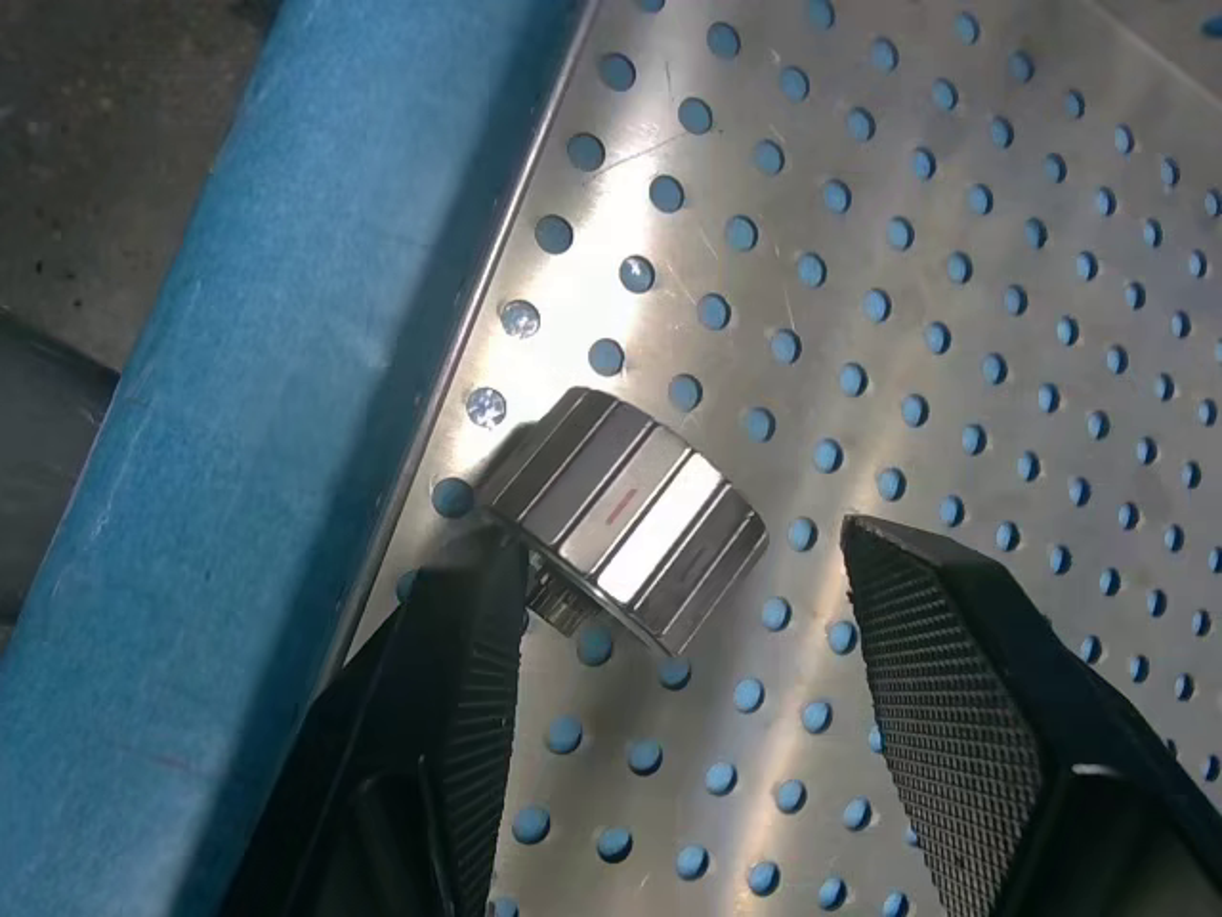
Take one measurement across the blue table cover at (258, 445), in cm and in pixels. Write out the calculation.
True size ≈ 4.1 cm
Edges: (119, 386), (384, 499)
Apparent size = sqrt((384 - 119)^2 + (499 - 386)^2) = 288 px
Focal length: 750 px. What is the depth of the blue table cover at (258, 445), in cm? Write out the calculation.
Depth = focal length * true size / apparent size = 750 * 4.1 / 288 = 10.7 cm
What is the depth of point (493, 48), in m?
0.13
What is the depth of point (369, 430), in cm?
11.9
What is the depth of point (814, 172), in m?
0.15
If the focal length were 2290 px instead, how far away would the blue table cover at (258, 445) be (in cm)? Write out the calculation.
Depth = focal length * true size / apparent size = 2290 * 4.1 / 288 = 32.6 cm
